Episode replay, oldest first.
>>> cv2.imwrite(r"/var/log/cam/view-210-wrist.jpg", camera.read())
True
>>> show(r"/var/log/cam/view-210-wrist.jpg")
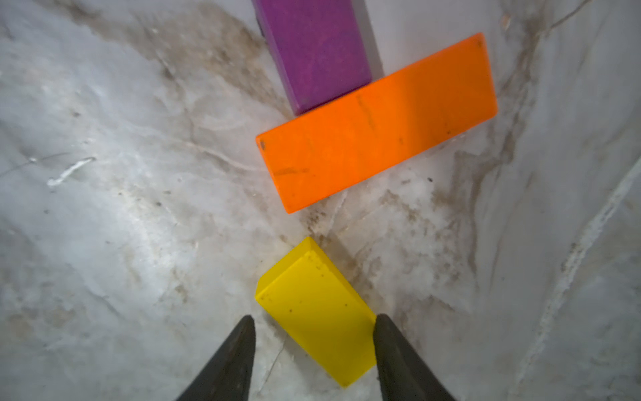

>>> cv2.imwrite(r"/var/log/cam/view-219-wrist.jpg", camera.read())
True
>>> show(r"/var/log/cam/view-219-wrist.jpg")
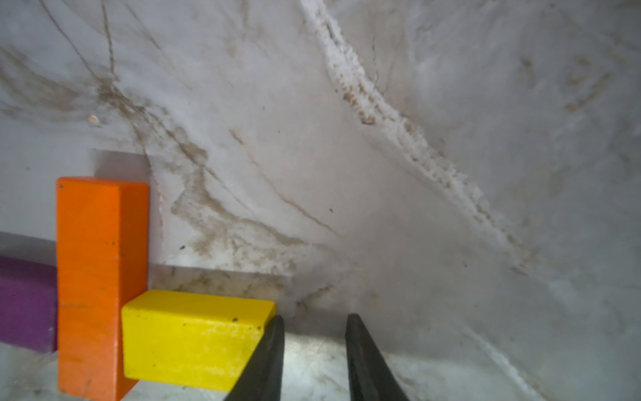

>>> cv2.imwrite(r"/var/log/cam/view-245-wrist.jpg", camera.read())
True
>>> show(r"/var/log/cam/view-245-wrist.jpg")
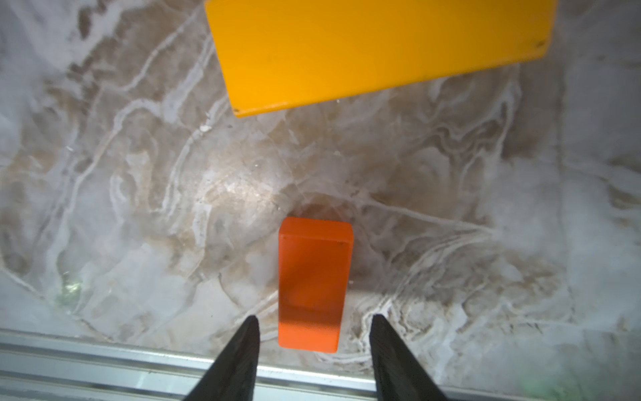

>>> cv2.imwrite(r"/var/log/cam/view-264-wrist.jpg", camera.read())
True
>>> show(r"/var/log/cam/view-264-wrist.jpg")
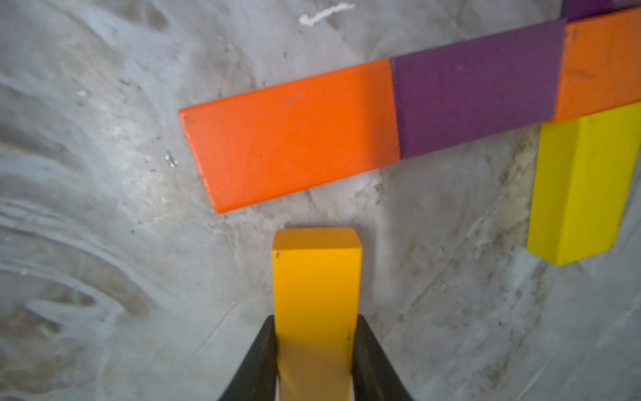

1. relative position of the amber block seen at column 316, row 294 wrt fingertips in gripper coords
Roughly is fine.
0 cm to the left; 3 cm up; 1 cm back
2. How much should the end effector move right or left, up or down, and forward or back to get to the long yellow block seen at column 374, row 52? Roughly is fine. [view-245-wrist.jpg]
2 cm to the right; 9 cm up; 1 cm forward
